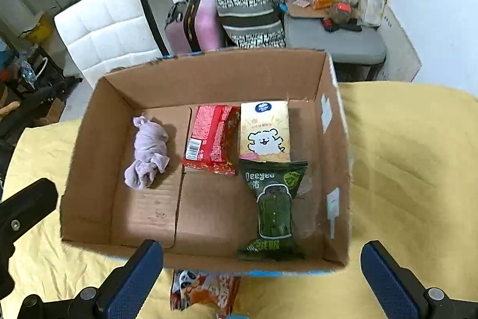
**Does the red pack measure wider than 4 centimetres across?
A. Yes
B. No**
A. Yes

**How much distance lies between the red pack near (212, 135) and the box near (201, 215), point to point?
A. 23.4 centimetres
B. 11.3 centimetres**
B. 11.3 centimetres

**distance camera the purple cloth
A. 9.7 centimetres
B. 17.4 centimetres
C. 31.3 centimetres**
C. 31.3 centimetres

